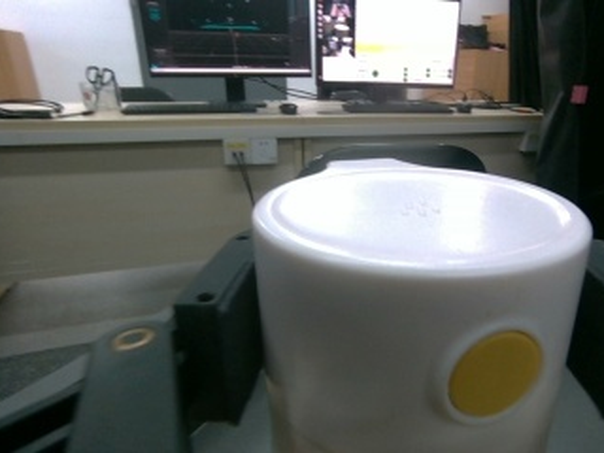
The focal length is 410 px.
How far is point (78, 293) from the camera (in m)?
1.607
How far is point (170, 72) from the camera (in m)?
1.534
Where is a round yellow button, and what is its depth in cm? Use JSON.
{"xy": [495, 372], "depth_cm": 6.1}
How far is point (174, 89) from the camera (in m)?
1.770
